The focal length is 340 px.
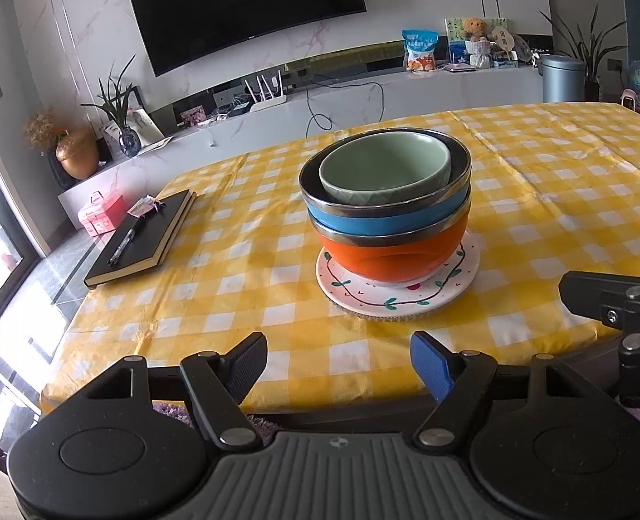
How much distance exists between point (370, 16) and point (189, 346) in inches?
72.26

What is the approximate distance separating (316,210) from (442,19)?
1.868 metres

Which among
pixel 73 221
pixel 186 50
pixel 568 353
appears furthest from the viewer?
pixel 73 221

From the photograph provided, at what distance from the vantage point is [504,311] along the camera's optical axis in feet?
0.779

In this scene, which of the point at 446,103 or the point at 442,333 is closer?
the point at 442,333

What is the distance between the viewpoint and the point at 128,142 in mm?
1728

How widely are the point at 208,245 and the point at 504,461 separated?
43.3cm

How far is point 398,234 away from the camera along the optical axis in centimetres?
21.3

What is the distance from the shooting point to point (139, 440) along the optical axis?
0.054 metres

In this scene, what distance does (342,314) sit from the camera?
0.283 metres

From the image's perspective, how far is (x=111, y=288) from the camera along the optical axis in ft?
1.375

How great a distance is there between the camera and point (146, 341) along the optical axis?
0.315m

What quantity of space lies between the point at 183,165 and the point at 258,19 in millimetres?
897

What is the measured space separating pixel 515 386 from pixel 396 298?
0.585ft

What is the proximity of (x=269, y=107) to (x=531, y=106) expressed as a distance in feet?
4.235

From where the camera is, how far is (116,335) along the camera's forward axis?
0.337 meters

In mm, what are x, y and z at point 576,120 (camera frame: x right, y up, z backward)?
(513, 284, -495)

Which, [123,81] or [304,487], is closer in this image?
[304,487]

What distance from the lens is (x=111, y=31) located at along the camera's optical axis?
141.2 cm

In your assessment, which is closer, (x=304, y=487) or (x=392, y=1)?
(x=304, y=487)

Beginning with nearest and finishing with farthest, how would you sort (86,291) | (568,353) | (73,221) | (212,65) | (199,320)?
(568,353) → (199,320) → (86,291) → (212,65) → (73,221)

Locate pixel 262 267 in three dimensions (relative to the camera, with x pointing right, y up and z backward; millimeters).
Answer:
(-62, -8, -364)

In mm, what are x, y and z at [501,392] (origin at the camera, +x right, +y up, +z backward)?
(53, -40, -85)
